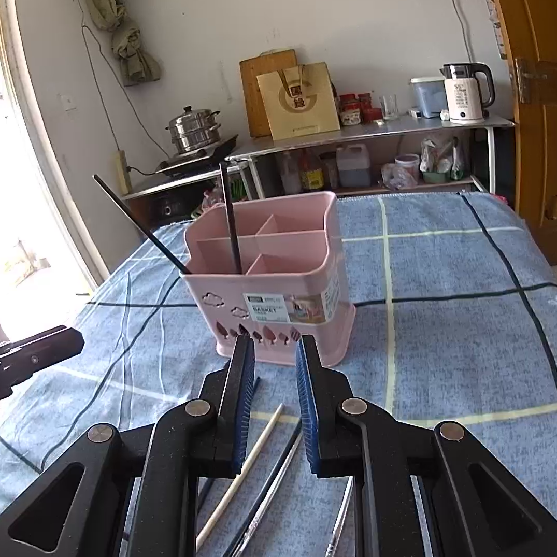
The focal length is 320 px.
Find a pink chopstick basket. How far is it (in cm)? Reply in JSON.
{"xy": [289, 290], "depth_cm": 26.2}
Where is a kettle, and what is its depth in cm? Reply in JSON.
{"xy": [465, 103], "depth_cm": 91.0}
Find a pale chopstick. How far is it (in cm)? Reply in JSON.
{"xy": [272, 422], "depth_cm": 25.6}
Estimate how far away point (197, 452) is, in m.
0.065
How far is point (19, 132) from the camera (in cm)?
105.6
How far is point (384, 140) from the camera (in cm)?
147.3
